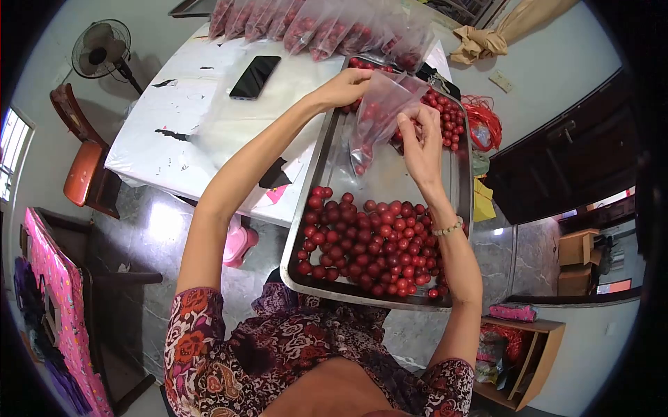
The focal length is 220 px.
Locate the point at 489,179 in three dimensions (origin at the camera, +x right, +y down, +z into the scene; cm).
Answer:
(149.2, -25.0, 150.4)

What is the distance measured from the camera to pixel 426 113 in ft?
0.851

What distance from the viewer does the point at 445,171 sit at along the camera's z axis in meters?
0.495

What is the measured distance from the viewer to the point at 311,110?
0.950 feet

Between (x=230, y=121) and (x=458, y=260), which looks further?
(x=230, y=121)

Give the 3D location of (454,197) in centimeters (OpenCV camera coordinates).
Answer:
(32.5, -2.4, 46.6)

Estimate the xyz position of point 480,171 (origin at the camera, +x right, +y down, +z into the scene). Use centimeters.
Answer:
(90.5, -20.6, 99.9)

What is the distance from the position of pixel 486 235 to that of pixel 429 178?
1.787 metres

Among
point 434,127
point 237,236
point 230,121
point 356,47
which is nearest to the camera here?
point 434,127

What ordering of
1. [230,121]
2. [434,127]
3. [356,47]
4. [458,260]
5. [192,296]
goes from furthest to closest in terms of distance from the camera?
[356,47], [230,121], [458,260], [434,127], [192,296]

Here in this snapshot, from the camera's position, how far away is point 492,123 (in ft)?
2.998

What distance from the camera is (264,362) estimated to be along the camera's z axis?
0.619 ft

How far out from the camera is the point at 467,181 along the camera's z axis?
44.4 centimetres

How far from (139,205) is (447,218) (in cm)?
165.2

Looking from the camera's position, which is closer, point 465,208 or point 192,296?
point 192,296

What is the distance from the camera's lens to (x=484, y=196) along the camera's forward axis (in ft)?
3.835

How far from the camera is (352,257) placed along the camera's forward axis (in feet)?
1.229

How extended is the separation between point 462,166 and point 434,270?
0.276m

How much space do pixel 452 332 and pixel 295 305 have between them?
14.24 inches

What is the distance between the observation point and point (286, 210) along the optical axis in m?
0.409

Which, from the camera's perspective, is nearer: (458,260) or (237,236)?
(458,260)

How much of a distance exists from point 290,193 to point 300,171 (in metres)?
0.050

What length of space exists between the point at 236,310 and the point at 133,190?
3.580 ft
